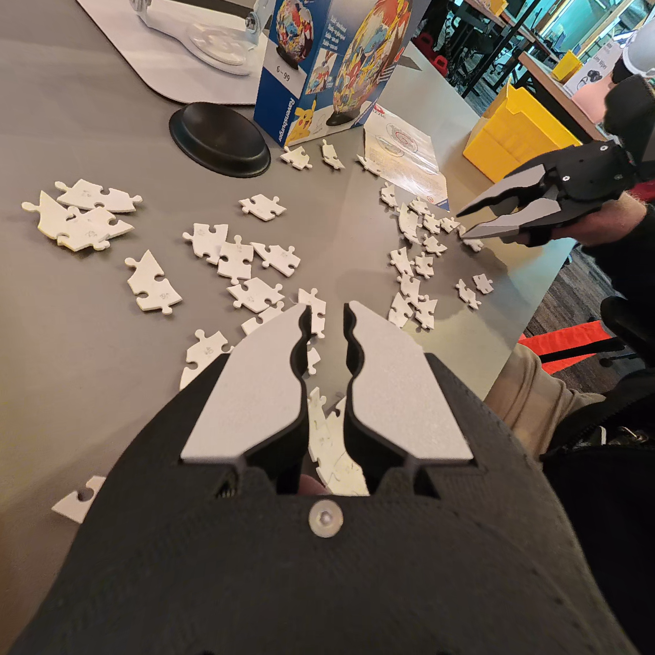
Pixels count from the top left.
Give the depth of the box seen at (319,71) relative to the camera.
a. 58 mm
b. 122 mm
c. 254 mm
c
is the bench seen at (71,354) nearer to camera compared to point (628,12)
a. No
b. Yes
b
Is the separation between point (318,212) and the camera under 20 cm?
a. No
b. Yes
a
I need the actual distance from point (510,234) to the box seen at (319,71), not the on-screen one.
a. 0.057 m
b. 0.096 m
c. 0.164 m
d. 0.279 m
d
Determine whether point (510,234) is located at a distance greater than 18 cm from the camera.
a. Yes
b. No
a
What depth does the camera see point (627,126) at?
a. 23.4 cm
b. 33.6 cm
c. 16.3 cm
a
